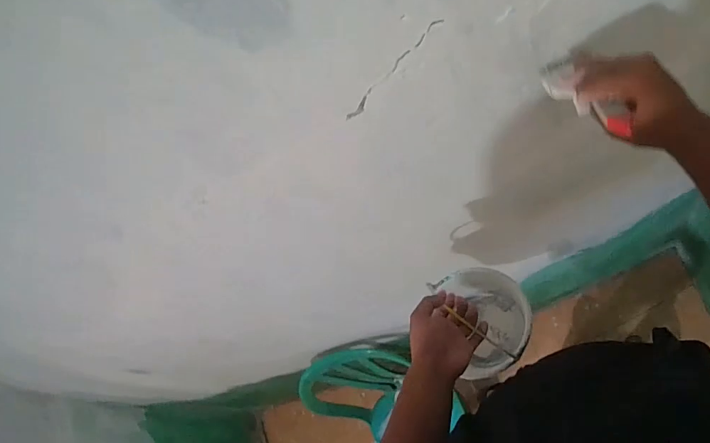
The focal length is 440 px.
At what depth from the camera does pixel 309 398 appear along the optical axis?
4.646ft

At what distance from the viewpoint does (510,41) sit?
385 millimetres

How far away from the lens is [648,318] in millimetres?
1543

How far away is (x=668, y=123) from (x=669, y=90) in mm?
31

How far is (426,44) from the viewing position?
0.37 metres

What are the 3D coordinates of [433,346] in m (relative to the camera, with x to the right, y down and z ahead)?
(0.089, 0.152, 0.511)

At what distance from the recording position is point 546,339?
1.67 meters

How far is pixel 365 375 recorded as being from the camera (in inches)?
57.56

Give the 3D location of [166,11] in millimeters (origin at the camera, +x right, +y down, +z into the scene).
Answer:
(-151, -148, 282)

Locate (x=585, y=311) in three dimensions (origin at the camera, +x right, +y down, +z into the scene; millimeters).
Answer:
(1055, 456, 1834)

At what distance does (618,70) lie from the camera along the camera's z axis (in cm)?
31.4

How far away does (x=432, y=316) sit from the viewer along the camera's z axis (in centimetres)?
55.0

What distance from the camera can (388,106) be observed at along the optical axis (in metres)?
0.44
